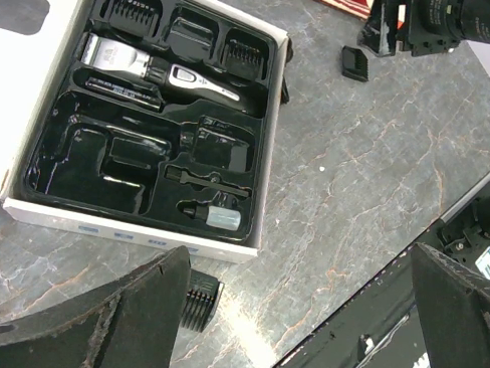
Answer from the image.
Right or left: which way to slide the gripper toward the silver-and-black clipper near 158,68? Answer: Left
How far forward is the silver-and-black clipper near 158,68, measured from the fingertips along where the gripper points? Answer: 0.270 m
